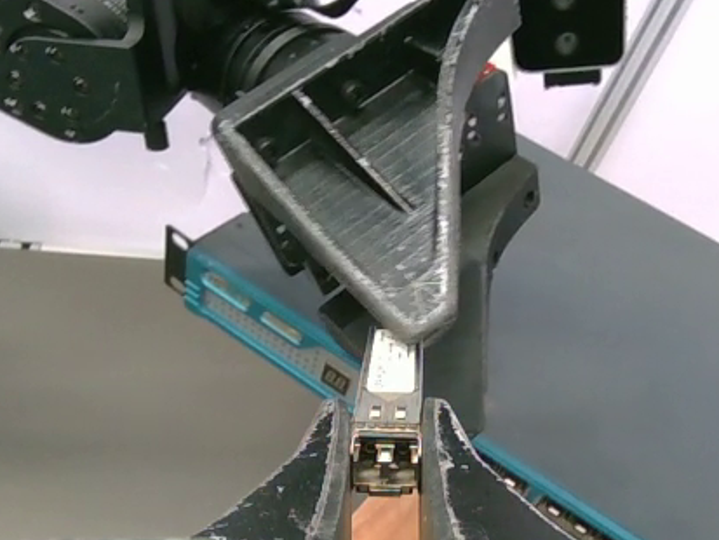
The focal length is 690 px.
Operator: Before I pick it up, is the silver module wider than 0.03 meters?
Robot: No.
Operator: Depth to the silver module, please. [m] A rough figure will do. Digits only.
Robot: 0.14
